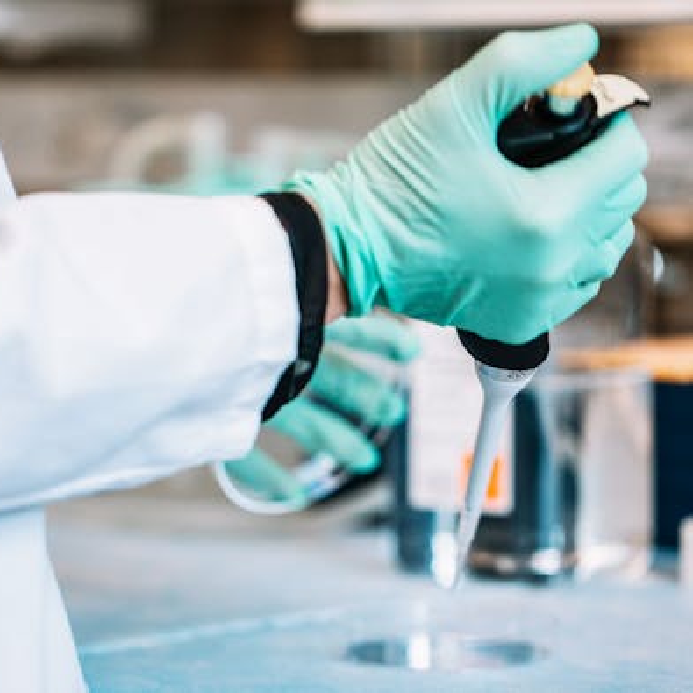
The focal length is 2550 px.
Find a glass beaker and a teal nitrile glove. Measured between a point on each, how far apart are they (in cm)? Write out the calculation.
Glass beaker: pixel (576, 479), depth ≈ 139.6 cm
Teal nitrile glove: pixel (479, 200), depth ≈ 101.6 cm
Difference in the image plane ≈ 16.2 cm
Depth difference = 139.6 - 101.6 = 38.0 cm
Straight-line distance = sqrt(difference in the image plane^2 + depth difference^2) = sqrt(16.2^2 + 38.0^2) = 41.3 cm
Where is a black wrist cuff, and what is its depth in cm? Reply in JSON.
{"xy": [306, 292], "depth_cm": 102.6}
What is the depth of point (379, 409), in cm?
138.8
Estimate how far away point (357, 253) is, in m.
1.042
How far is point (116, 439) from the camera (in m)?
1.006
